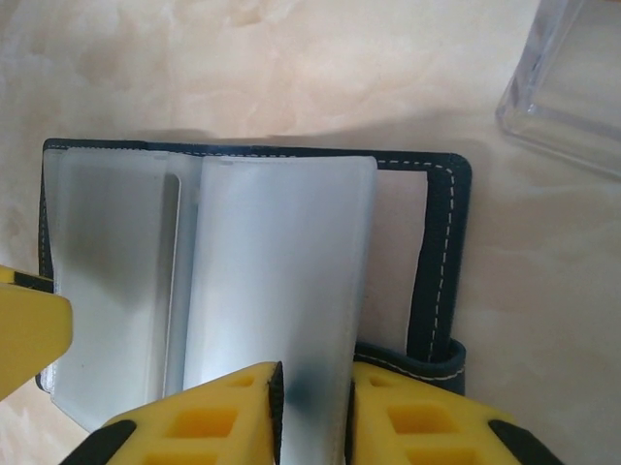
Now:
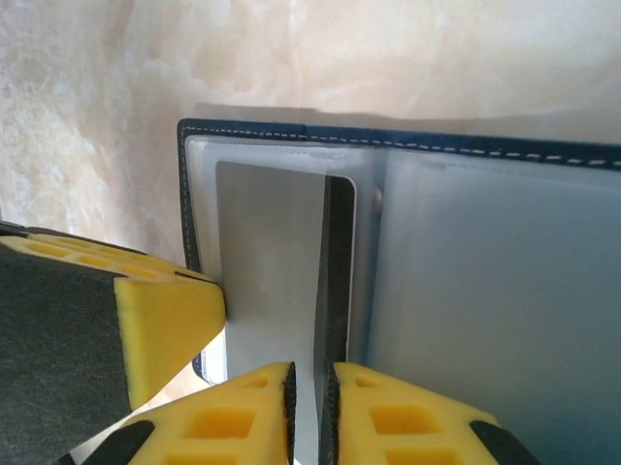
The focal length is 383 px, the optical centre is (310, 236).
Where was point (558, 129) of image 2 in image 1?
[339, 131]
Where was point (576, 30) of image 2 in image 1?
[349, 70]
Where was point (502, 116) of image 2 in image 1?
[308, 121]
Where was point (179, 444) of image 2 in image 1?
on the gripper
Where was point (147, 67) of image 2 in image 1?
[28, 60]
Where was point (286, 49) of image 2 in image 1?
[163, 60]
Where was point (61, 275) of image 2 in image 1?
out of view
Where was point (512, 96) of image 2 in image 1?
[315, 108]
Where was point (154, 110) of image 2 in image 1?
[31, 101]
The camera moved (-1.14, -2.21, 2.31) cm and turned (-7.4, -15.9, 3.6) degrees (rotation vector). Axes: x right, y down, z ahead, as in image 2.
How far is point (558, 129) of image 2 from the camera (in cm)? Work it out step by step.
Match in image 1: (339, 131)
Lens distortion: small
Corrected for the turn = (339, 131) rotated by (7.4, 15.9, -3.6) degrees = (446, 61)
Disparity in x = 446 - 558 = -112 px
Pixels from centre = 446 - 310 = 136 px
Depth = (focal length × move right - pixels from centre × move ahead) / disparity = (383 × (-1.14) - 136 × 2.31) / (-112) = (-436.62 - 314.16) / (-112) = -750.78 / (-112) = 6.7 cm
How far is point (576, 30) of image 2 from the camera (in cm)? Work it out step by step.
Match in image 1: (349, 70)
Lens distortion: small
Corrected for the turn = (349, 70) rotated by (7.4, 15.9, -3.6) degrees = (456, -13)
Disparity in x = 456 - 576 = -120 px
Pixels from centre = 456 - 310 = 146 px
Depth = (focal length × move right - pixels from centre × move ahead) / disparity = (383 × (-1.14) - 146 × 2.31) / (-120) = (-436.62 - 337.26) / (-120) = -773.88 / (-120) = 6.4 cm
